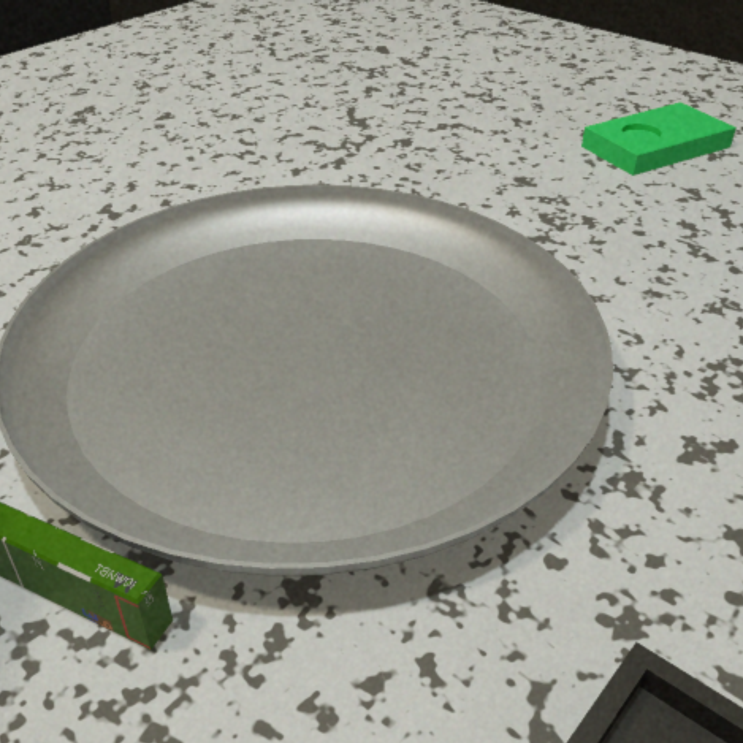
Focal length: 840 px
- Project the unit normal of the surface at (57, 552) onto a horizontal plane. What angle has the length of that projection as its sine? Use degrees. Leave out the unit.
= 1
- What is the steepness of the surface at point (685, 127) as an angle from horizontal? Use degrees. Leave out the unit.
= 0
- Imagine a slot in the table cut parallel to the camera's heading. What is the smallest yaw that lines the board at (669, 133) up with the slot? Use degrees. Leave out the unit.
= 60
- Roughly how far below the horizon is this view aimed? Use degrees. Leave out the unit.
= 40
